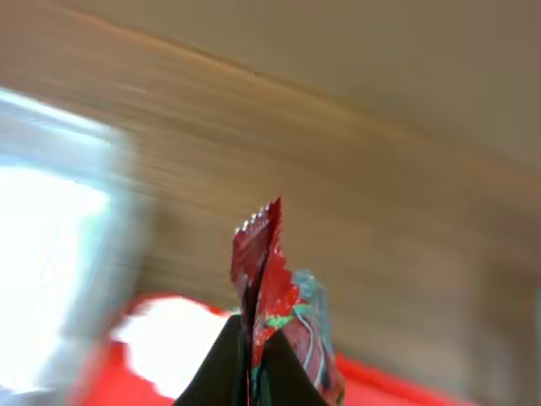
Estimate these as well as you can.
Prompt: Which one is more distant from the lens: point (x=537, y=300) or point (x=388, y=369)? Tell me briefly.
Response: Point (x=537, y=300) is further.

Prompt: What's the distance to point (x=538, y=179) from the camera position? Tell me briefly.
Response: About 18 inches.

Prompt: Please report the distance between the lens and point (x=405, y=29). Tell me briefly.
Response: It's 13 inches away.

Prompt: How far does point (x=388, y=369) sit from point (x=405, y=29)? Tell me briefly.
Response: Close to 12 inches.

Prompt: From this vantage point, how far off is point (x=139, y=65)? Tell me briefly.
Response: 15 inches from the camera.

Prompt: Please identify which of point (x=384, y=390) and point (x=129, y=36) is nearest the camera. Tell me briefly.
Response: Point (x=384, y=390) is closest.

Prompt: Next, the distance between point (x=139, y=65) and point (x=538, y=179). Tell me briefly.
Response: About 19 inches apart.

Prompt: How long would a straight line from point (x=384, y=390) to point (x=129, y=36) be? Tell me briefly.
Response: My estimate is 17 inches.

